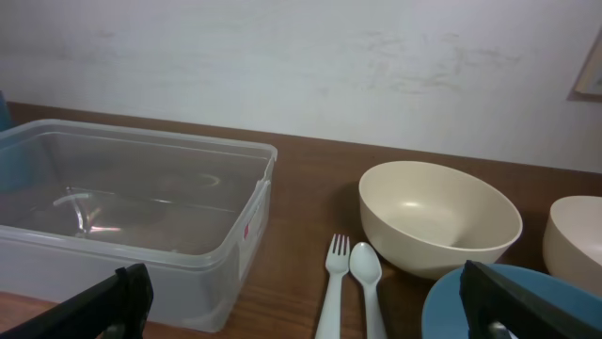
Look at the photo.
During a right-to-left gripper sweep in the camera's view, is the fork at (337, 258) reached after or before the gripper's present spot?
Before

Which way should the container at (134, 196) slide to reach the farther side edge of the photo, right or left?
Right

